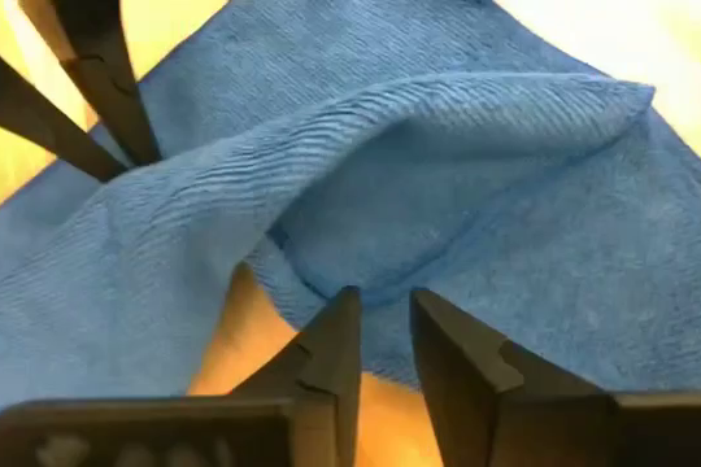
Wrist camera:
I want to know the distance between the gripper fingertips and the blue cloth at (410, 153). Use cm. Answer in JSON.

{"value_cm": 4.5}

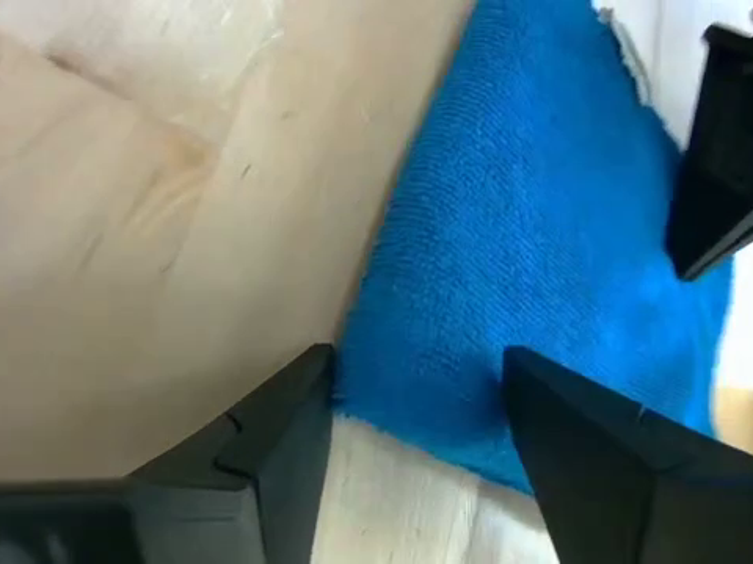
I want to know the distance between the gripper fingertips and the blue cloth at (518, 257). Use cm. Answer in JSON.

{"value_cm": 4.1}

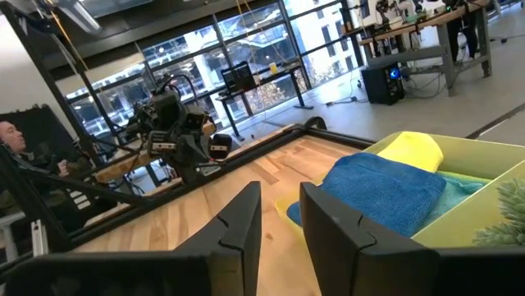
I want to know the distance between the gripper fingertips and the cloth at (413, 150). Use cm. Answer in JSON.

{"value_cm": 34.7}

